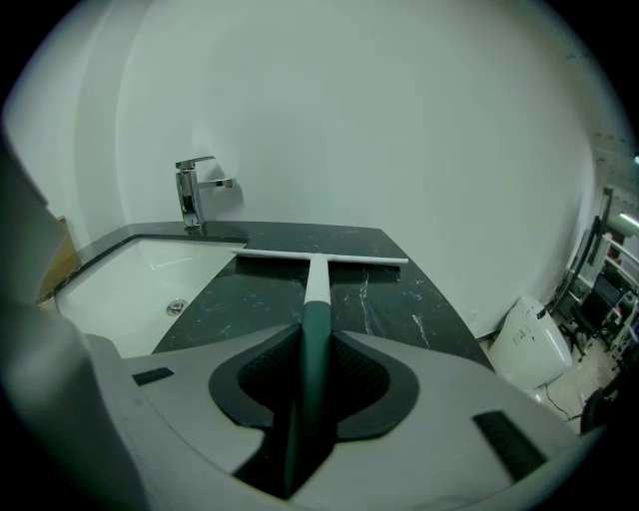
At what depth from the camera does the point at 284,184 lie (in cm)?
33.0

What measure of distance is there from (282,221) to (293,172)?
0.122 m

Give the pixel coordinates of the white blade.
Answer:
[322, 258]

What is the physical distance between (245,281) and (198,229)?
0.898ft

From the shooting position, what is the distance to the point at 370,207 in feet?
1.138

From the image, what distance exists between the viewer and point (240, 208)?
1.174 feet

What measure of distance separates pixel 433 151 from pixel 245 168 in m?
0.461

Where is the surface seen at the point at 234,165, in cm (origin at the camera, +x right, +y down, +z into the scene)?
(-20.5, -21.5, 30.8)

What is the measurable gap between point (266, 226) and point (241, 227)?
0.197 ft

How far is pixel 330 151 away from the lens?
293 millimetres

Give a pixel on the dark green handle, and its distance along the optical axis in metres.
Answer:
(314, 317), 0.102 metres

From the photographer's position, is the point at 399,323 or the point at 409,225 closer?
the point at 399,323

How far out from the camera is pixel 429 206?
33.5 cm

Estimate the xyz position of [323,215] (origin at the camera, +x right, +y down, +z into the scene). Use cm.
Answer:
(1.4, -9.4, 36.0)

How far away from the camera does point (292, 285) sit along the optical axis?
0.163m

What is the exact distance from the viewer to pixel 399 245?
0.390m

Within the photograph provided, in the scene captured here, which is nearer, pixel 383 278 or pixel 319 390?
pixel 319 390

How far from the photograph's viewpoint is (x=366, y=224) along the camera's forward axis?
36.5 cm

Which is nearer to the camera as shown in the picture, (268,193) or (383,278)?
(383,278)
